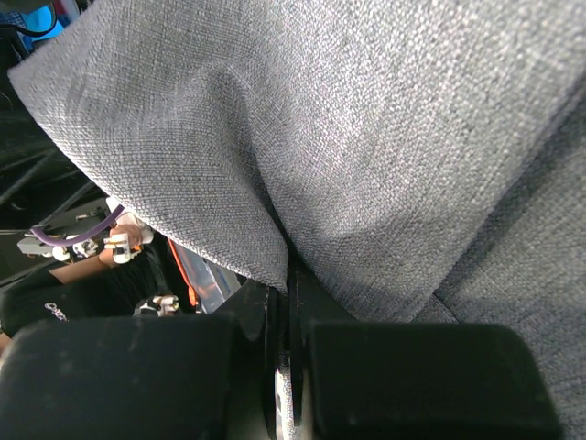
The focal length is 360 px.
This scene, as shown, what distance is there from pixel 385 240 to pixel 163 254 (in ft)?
3.484

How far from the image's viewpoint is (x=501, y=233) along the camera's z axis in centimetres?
7.8

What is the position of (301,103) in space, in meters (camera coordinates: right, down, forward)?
(0.002, -0.035, 0.108)

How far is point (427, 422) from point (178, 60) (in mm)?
129

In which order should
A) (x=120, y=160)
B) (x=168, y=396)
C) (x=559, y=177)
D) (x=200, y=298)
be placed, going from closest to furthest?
1. (x=168, y=396)
2. (x=559, y=177)
3. (x=120, y=160)
4. (x=200, y=298)

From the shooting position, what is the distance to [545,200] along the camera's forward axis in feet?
0.228

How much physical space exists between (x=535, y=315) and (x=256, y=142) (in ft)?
0.320

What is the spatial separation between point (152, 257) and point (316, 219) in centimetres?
104.0

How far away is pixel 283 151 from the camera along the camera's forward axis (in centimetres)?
12.2

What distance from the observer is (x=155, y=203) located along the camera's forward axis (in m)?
0.109

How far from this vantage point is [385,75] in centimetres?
7.9

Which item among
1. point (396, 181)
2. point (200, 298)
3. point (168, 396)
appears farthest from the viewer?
point (200, 298)

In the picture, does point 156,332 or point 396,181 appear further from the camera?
point 396,181

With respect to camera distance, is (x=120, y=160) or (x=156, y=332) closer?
(x=156, y=332)

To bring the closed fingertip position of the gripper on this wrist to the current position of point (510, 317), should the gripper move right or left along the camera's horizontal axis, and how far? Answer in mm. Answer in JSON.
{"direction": "right", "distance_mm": 53}

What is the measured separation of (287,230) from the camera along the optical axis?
5.10 inches

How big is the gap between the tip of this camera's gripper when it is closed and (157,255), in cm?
99.7

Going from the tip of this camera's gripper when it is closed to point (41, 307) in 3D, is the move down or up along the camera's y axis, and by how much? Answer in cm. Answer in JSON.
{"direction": "down", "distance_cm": 19.4}

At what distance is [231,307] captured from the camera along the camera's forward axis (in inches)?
3.45

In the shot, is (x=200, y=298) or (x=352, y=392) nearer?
(x=352, y=392)

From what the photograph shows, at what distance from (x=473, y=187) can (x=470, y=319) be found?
0.038 meters

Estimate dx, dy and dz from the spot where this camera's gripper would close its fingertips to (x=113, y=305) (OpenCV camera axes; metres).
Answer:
(-0.501, 0.221, 0.840)

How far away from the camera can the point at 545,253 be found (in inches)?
2.85

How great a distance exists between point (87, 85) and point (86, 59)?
0.41 inches

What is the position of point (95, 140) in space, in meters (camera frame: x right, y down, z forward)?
(-0.061, -0.024, 0.109)

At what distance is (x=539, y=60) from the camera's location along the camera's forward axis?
58 millimetres

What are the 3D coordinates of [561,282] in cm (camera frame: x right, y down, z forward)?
(5.3, 1.3, 7.1)
